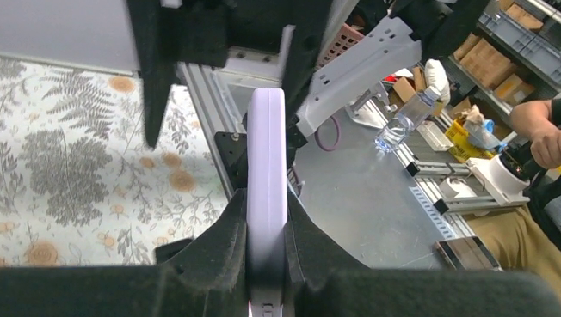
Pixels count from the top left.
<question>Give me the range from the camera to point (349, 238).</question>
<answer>25 in</answer>
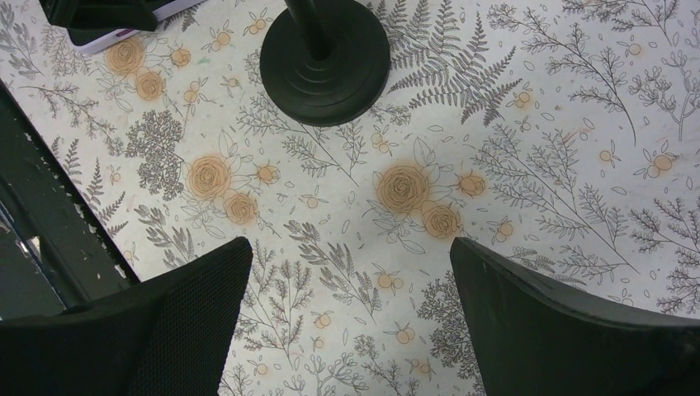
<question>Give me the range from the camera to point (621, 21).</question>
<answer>11 in</answer>
